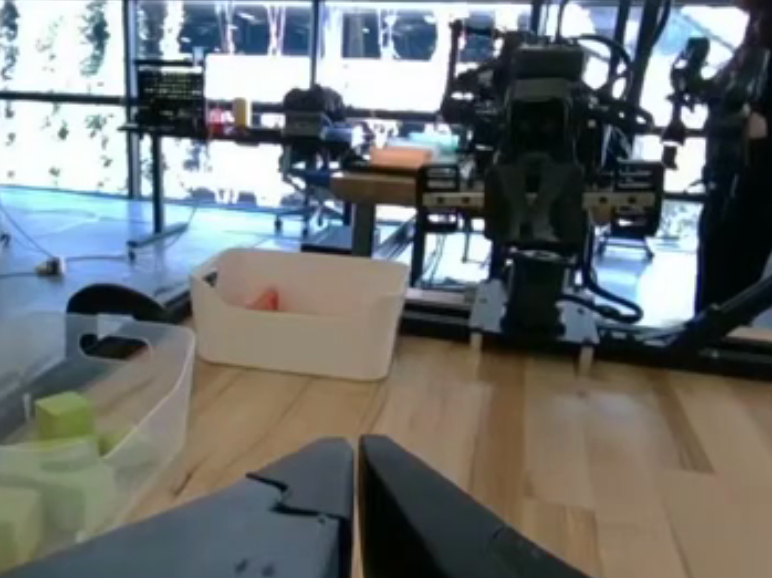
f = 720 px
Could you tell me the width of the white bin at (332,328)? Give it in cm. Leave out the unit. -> 18.3
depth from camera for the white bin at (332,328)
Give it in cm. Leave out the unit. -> 62.3
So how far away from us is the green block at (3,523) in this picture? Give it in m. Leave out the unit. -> 0.357
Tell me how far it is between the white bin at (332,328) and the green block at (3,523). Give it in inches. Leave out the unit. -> 13.3
